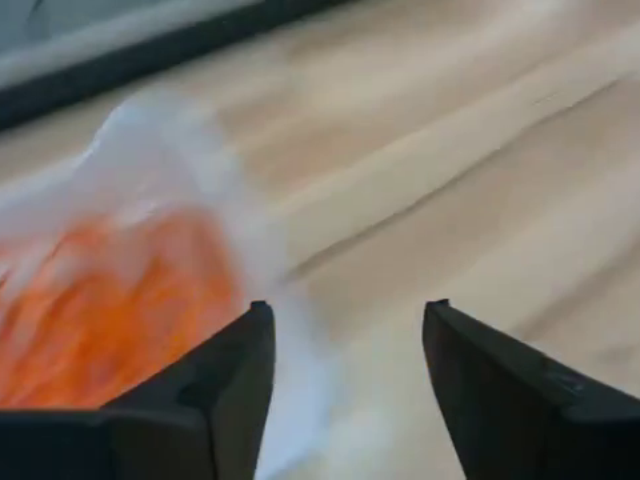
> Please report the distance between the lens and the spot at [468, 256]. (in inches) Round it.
10 in
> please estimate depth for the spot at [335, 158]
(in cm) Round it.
25 cm
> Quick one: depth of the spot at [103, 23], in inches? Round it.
9 in
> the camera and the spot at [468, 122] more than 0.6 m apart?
no
